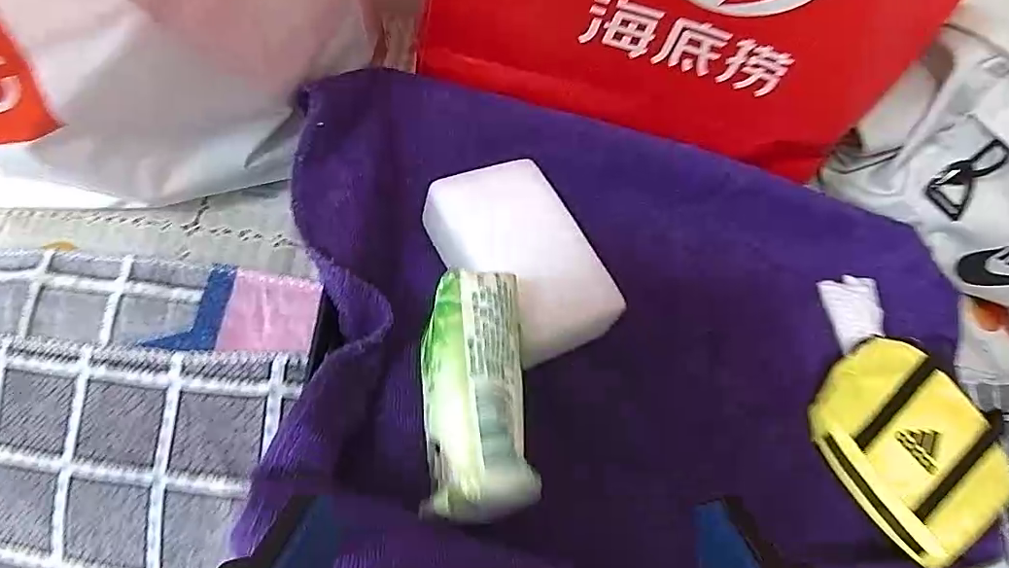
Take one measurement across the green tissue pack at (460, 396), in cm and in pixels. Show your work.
Physical span ≈ 3.1 cm
Endpoints: (423, 399), (523, 393)
Span in pixels = √((523 - 423)² + (399 - 393)²) = 100 px
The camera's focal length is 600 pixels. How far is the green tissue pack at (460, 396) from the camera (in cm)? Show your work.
Depth = focal length × physical span / span in pixels = 600 × 3.1 / 100 = 18.6 cm
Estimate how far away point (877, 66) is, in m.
0.22
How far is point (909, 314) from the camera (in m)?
0.30
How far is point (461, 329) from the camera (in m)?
0.18
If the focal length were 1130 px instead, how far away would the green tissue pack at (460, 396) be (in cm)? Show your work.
Depth = focal length × physical span / span in pixels = 1130 × 3.1 / 100 = 35.0 cm
